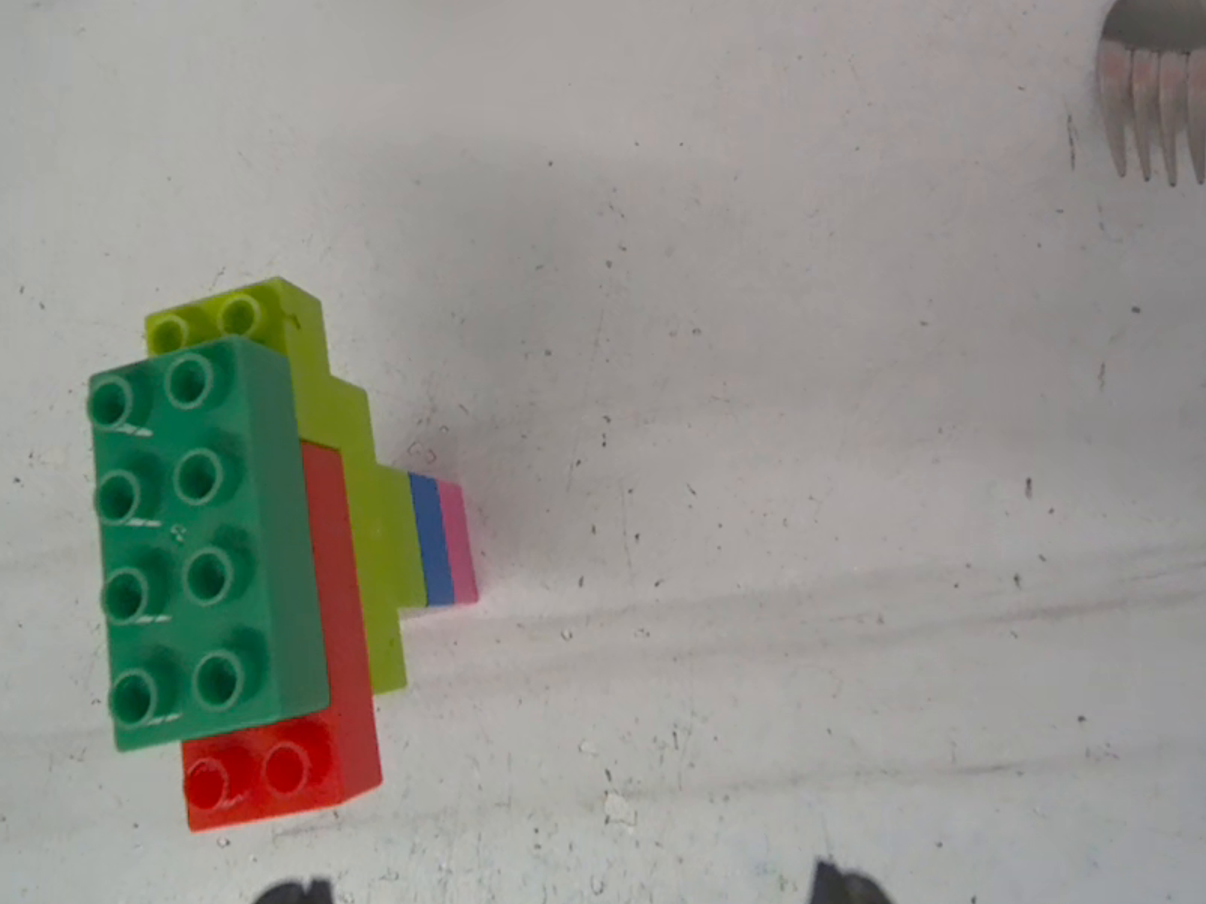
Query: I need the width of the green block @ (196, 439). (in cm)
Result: Roughly 3.6 cm.
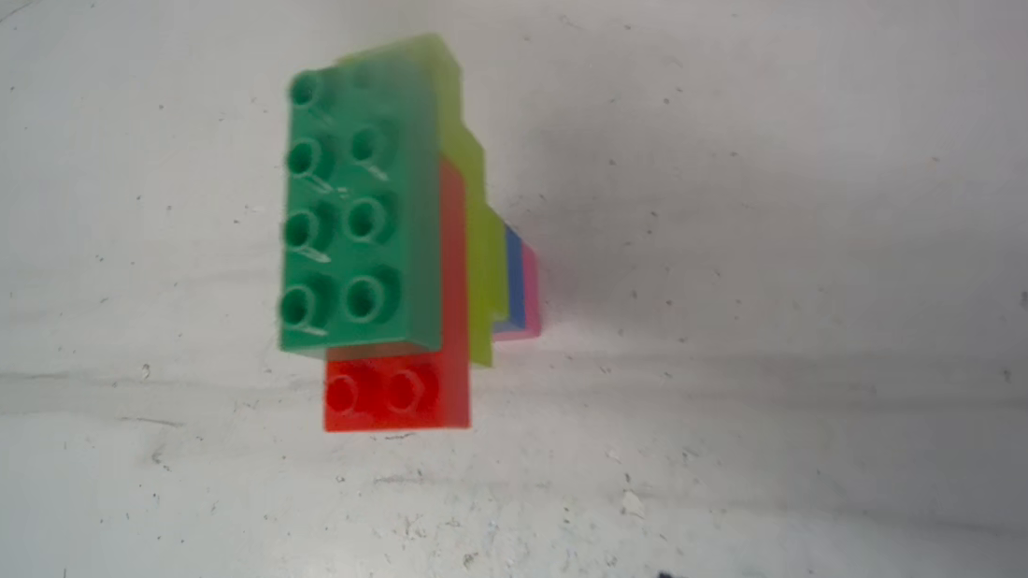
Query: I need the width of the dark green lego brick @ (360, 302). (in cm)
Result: Roughly 3.5 cm.
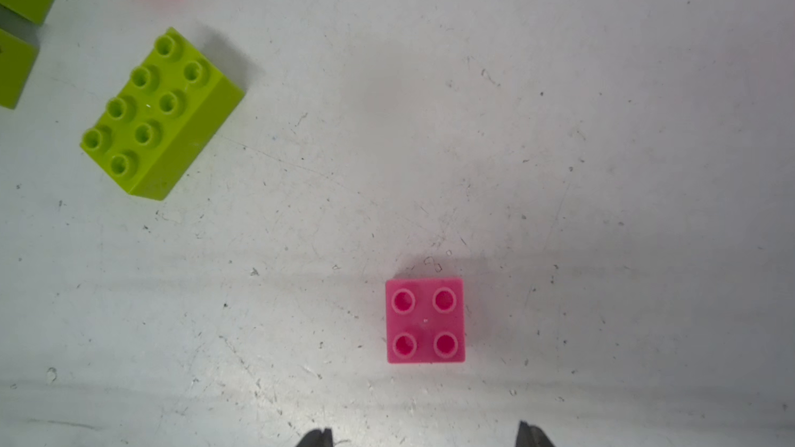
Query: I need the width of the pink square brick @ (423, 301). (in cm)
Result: Roughly 3.1 cm.
